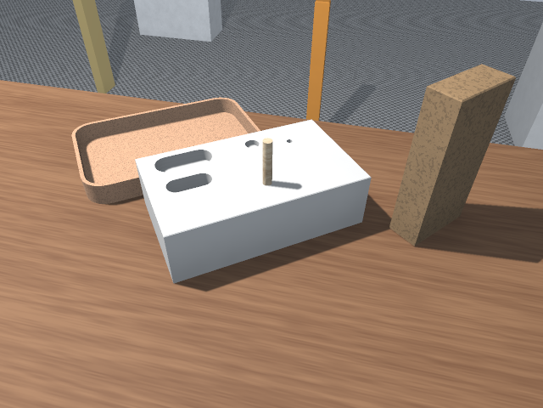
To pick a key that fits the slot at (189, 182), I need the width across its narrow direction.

Roughly 0.6 inches

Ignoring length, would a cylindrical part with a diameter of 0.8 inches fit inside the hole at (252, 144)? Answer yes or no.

No

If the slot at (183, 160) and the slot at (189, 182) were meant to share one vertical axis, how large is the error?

Roughly 1.1 inches

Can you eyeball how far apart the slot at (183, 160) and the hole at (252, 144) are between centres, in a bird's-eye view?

Roughly 2.2 inches

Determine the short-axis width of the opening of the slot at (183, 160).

Roughly 0.8 inches

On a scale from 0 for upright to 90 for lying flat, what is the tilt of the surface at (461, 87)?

Roughly 90°

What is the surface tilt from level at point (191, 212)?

Roughly 0°

